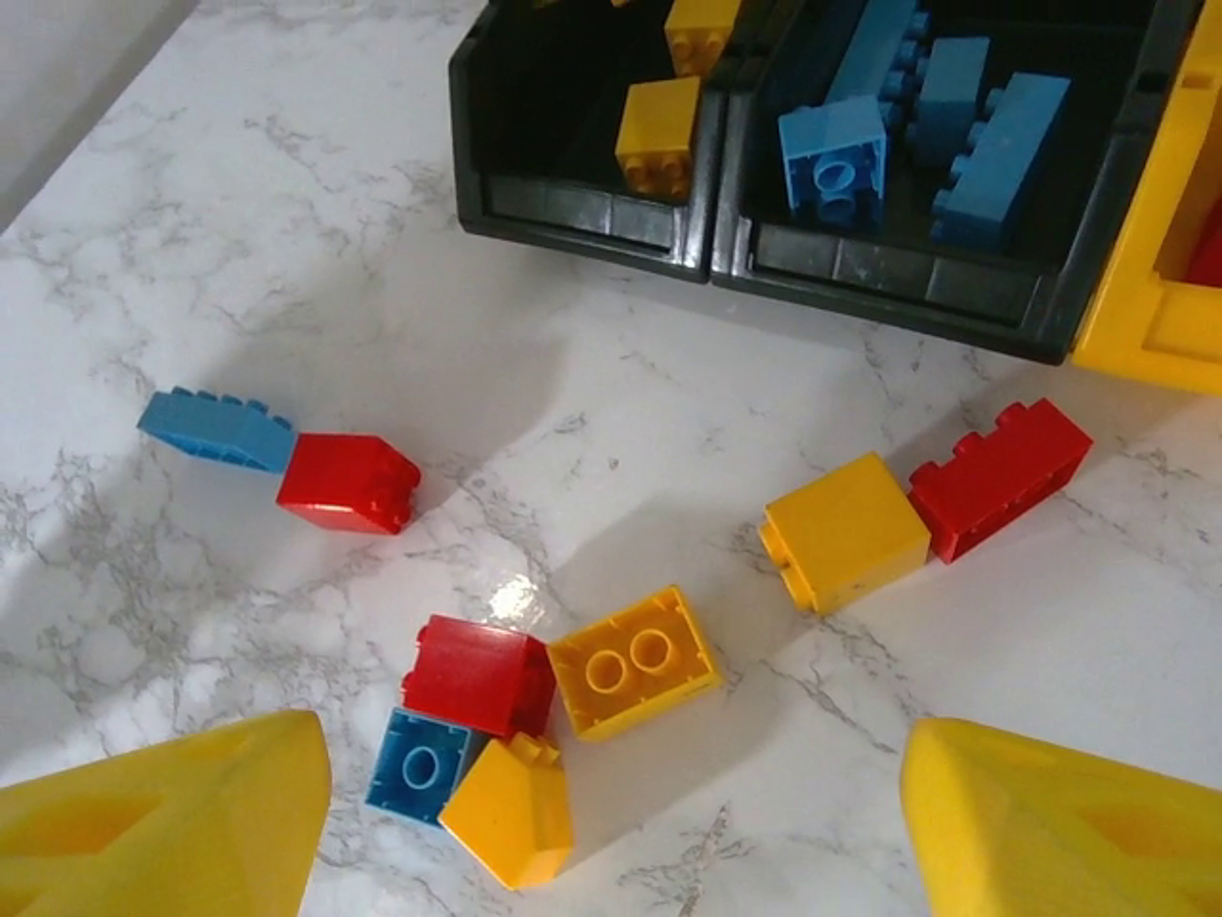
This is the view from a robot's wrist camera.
The yellow slope is approximately four centimetres in width.
The width across the yellow two-stud brick works out to three centimetres.
Lengthwise, the yellow two-stud brick comes in at around five centimetres.
The range from the camera to the yellow two-stud brick is twenty-four centimetres.
The distance separating the yellow two-stud brick near [634, 661] and the yellow slope near [512, 809] is roughly six centimetres.
The scene depth at the yellow slope is twenty-two centimetres.
